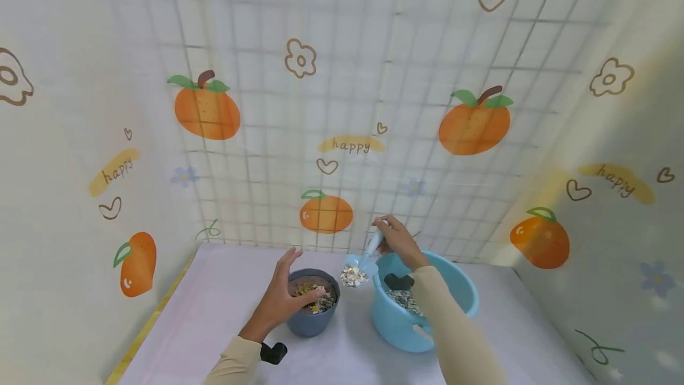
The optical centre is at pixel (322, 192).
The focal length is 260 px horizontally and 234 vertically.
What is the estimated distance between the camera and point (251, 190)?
0.76 meters

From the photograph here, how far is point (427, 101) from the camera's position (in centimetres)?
56.5

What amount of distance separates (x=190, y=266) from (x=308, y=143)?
0.55 meters

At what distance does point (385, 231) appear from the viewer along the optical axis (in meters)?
0.57

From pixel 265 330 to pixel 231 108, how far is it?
0.51 m

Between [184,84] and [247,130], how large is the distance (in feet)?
0.55

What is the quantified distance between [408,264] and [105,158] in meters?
0.70

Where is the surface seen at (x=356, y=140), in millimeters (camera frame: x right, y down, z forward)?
(82, -139, 631)

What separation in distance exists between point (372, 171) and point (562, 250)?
1.744 feet

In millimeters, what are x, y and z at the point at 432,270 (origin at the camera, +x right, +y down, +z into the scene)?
(199, 153, 475)

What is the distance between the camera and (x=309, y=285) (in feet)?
2.05

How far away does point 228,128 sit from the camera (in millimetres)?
634

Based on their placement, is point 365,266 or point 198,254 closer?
point 365,266

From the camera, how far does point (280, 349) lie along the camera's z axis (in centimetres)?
47.9

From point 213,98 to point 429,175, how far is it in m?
0.56

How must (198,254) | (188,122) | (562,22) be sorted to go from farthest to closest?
(198,254)
(188,122)
(562,22)

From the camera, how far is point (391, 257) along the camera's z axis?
0.64m

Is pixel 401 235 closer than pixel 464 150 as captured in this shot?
Yes

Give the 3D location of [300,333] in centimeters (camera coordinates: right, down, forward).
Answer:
(-4.9, 35.5, 60.3)

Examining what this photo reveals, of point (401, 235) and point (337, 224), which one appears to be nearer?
point (401, 235)

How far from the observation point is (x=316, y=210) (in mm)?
773

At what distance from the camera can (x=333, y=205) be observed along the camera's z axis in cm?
75.5

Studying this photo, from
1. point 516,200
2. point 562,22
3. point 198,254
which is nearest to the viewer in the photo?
point 562,22
